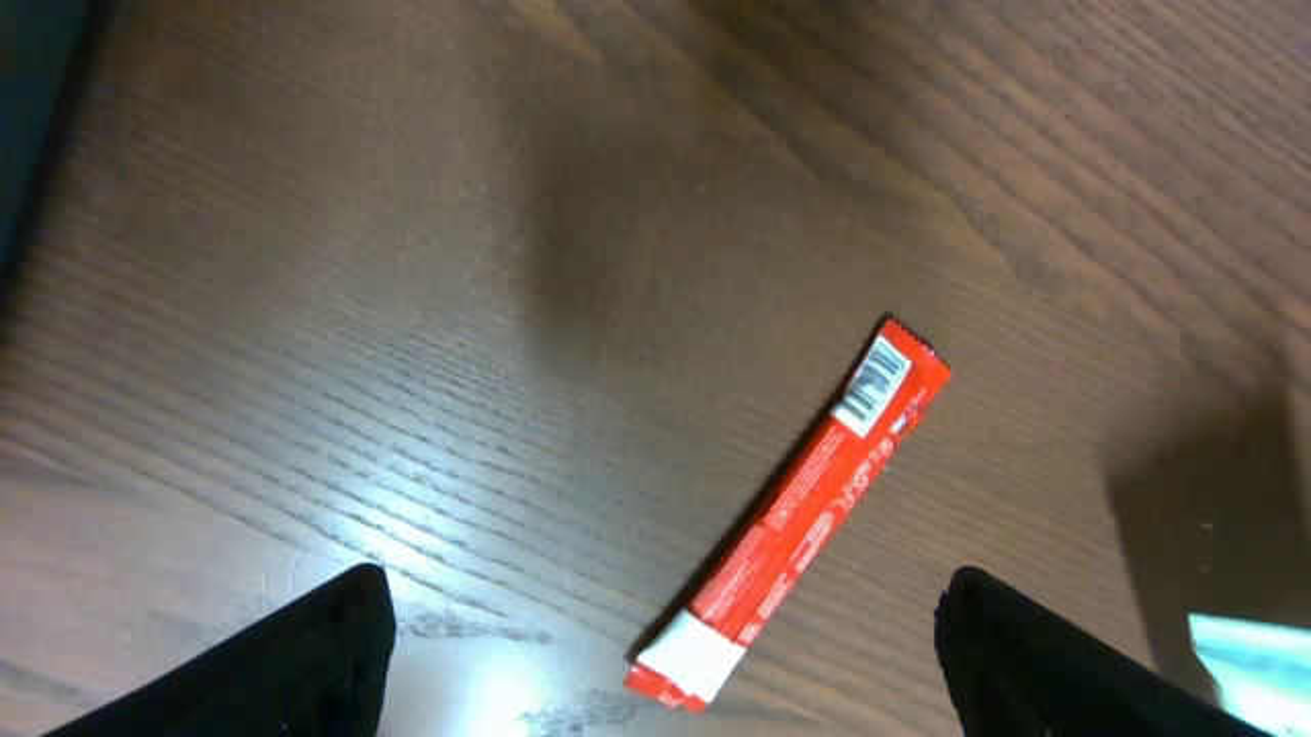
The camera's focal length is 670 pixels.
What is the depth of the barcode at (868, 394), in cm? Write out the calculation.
Physical size: about 3.2 cm
Opposite edges: (849, 427), (895, 350)
Size in pixels = sqrt((895 - 849)^2 + (427 - 350)^2) = 90 px
Depth = focal length * physical size / size in pixels = 670 * 3.2 / 90 = 23.8 cm
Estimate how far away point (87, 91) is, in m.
0.19
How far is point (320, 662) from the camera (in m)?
0.08
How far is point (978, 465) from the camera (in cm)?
24.8
